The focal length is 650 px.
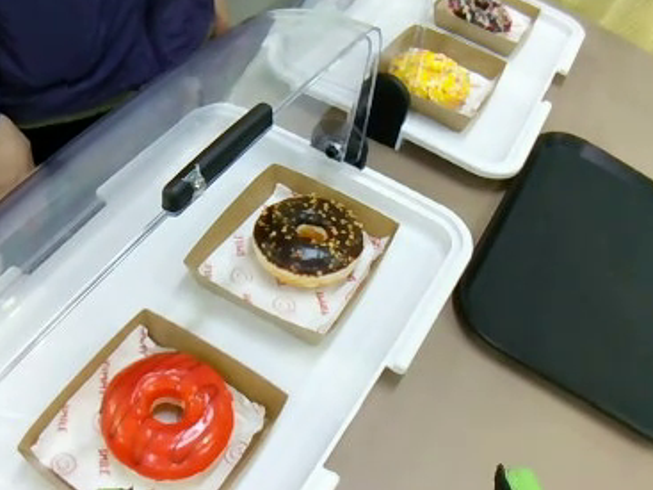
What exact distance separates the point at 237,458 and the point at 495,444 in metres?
0.202

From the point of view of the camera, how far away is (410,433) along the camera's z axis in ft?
1.541

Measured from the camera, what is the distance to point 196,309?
505 millimetres

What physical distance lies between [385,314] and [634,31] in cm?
151.7

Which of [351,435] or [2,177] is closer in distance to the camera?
[351,435]

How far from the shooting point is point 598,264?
624 millimetres

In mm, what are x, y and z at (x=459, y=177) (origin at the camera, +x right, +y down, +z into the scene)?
(140, -71, 663)

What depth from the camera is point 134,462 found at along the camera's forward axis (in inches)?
15.16

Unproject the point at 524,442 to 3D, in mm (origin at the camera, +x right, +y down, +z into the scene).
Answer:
(160, 153, 481)

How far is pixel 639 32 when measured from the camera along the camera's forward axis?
5.287 feet

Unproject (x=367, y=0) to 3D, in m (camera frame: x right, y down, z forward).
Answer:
(0.044, -0.244, 0.616)

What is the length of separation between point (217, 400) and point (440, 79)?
0.470 metres

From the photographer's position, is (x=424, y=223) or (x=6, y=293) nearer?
(x=6, y=293)

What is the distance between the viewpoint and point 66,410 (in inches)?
16.24

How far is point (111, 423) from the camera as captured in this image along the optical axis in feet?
1.296

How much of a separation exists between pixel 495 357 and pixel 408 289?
9.5 centimetres

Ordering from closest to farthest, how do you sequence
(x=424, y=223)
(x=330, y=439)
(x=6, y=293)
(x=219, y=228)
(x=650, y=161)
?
(x=6, y=293), (x=330, y=439), (x=219, y=228), (x=424, y=223), (x=650, y=161)

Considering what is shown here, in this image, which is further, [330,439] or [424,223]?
[424,223]

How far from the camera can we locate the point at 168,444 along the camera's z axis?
391mm

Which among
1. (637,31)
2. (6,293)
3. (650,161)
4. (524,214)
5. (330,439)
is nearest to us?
(6,293)

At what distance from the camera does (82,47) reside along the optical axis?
606mm

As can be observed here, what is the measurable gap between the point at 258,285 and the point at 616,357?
33.3 centimetres

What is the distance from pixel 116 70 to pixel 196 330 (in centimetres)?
33.6
